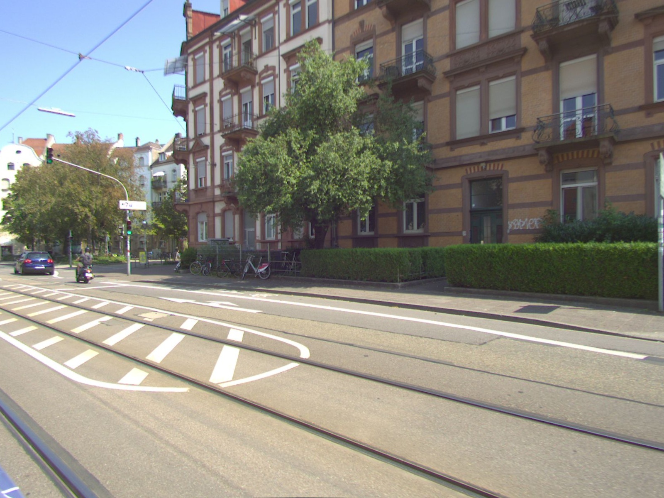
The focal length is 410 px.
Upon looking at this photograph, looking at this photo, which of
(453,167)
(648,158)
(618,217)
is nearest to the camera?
(618,217)

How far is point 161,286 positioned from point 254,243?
7.90 meters

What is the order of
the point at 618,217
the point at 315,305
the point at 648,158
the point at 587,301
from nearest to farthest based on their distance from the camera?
the point at 587,301
the point at 315,305
the point at 618,217
the point at 648,158

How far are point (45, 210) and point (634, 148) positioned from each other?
48.6 m

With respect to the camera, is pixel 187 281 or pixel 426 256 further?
pixel 187 281

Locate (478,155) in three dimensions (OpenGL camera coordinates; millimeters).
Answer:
(5711, 3548, -16597)

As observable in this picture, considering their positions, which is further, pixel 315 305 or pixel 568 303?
pixel 315 305

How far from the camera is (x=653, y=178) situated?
13369 mm

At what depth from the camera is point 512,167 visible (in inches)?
625

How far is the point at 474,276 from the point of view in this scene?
447 inches

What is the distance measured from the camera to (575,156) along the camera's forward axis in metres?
14.6

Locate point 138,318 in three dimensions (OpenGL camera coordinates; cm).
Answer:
(-448, -157, -931)

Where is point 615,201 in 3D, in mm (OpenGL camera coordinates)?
(9097, 1473, -13966)

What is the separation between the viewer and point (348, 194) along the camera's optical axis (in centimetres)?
1345

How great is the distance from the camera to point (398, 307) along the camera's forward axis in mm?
10279

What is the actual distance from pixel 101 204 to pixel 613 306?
136 ft

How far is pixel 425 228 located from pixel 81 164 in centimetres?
3488

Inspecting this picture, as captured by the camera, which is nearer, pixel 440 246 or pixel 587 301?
pixel 587 301

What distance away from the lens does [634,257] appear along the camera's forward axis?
8.99m

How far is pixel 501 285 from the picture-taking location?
1088 centimetres

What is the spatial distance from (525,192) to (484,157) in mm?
2007

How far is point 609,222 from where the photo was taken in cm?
1217

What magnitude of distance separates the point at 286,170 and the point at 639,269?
10.3 meters
